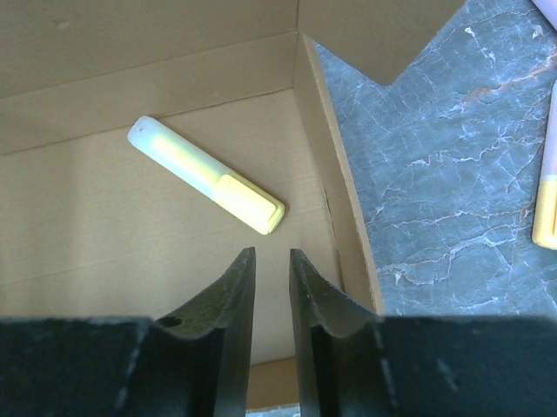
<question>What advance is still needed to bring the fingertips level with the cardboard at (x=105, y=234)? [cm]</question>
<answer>approximately 5.6 cm</answer>
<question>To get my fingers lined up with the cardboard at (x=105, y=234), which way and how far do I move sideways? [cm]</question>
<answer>11.4 cm to the left</answer>
